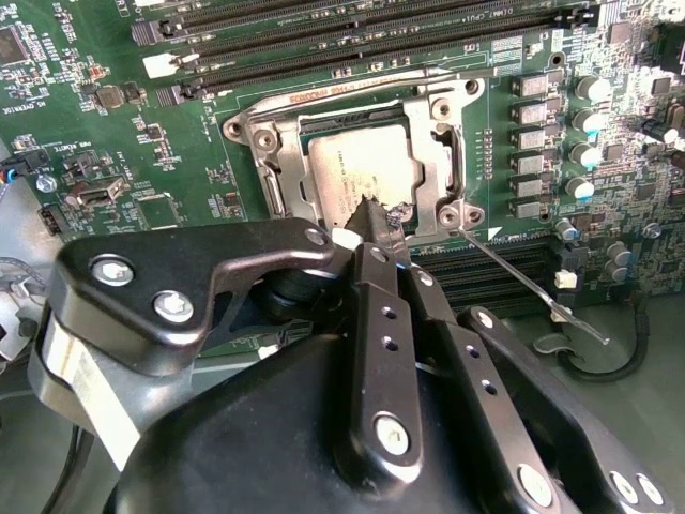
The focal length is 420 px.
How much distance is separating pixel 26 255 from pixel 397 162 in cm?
19.7

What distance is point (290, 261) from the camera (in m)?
0.101

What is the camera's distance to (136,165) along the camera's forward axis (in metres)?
0.178

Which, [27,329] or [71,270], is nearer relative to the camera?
[71,270]

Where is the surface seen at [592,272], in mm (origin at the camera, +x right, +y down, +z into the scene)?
(124, 9, 207)

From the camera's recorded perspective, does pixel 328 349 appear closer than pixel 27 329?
Yes

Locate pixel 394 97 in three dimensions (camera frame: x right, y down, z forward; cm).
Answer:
(2.1, -6.0, 16.3)

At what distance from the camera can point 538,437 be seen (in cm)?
9.6

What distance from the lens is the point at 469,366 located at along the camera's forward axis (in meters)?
0.086

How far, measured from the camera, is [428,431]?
0.248 feet

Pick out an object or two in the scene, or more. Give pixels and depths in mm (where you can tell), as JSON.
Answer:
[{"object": "cpu cover", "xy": [284, 161], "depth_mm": 169}, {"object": "green motherboard", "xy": [130, 140], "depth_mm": 172}, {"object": "thin wire locking lever", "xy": [524, 281]}]

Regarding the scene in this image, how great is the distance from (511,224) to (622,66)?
0.238ft

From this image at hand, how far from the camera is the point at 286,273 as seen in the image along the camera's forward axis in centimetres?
10.6

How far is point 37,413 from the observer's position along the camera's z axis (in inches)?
8.84

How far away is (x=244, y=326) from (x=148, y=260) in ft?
0.105

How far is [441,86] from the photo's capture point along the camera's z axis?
160 mm

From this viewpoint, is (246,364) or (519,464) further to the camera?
(246,364)

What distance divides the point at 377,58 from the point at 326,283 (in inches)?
3.67
